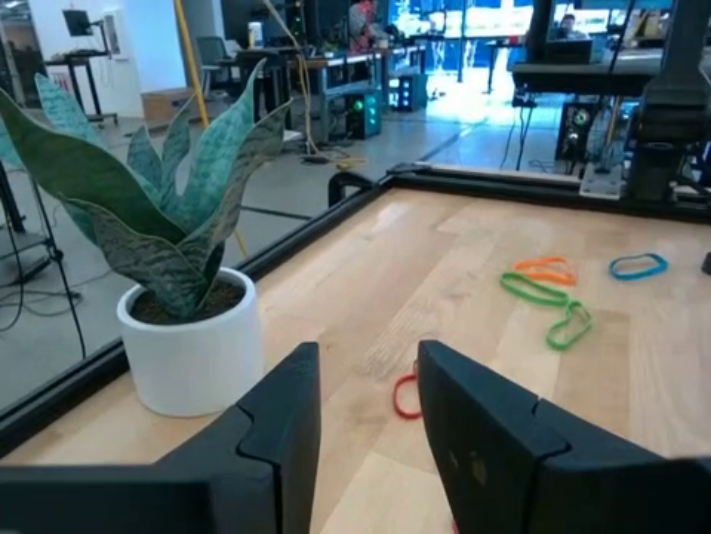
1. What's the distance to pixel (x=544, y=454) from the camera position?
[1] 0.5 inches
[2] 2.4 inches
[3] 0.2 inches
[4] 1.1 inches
[2]
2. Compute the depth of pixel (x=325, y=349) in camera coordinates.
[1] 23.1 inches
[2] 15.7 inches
[2]
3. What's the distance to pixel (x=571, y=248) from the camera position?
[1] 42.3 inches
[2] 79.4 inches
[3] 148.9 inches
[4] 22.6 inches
[4]
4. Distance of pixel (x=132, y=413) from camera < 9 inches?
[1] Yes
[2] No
[2]
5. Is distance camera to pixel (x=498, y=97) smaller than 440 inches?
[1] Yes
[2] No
[1]
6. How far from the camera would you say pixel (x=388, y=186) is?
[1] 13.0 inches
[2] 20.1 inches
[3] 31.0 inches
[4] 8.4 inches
[3]
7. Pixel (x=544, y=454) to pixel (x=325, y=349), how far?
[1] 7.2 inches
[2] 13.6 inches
[2]
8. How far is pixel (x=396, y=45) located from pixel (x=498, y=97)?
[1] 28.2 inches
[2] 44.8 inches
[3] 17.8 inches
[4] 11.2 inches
[2]
